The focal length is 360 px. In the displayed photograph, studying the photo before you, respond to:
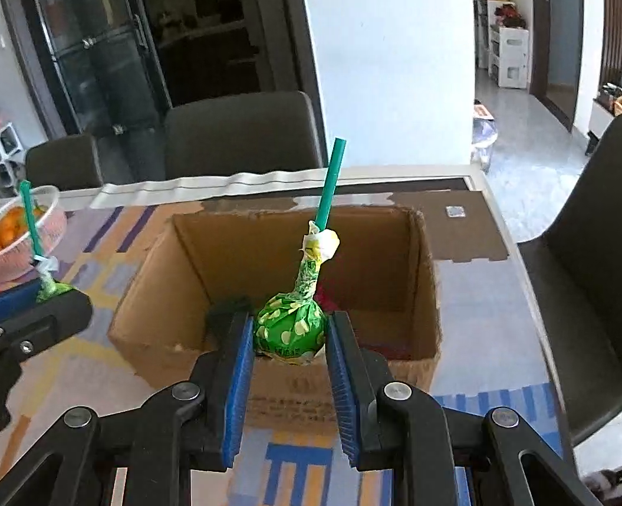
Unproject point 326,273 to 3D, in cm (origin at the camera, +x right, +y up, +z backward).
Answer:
(1.6, -2.0, -35.9)

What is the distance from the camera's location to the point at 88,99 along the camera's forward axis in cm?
156.2

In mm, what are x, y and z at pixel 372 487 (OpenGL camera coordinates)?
(56, -205, -266)

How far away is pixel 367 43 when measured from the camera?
112.8 centimetres

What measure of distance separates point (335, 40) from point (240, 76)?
2.336 meters

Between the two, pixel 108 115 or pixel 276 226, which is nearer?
pixel 276 226

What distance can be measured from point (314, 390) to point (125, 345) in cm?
13.7

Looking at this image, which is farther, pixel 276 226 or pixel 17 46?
pixel 17 46

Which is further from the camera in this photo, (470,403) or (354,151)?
(354,151)

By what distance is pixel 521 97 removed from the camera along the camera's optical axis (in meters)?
2.683

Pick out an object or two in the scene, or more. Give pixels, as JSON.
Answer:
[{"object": "cardboard box", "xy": [420, 291]}]

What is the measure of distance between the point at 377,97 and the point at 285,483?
1293mm

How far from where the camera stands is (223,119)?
75.4 cm

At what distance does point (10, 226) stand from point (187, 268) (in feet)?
1.676

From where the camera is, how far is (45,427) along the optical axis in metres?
0.319

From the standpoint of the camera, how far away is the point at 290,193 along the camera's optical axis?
620mm

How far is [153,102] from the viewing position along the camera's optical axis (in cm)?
152.3

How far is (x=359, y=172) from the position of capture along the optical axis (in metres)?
0.640
